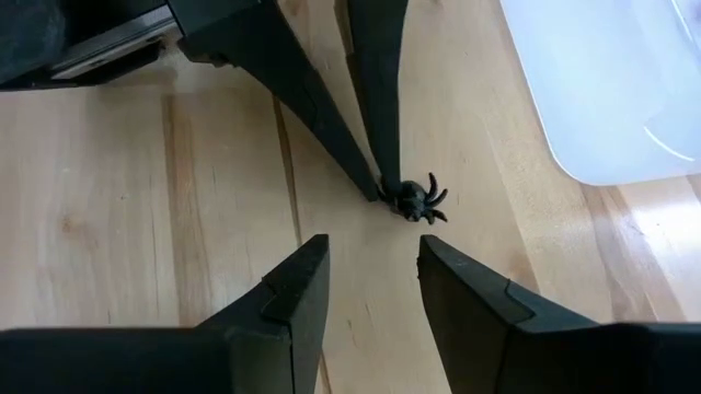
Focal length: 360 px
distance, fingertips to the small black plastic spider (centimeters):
3
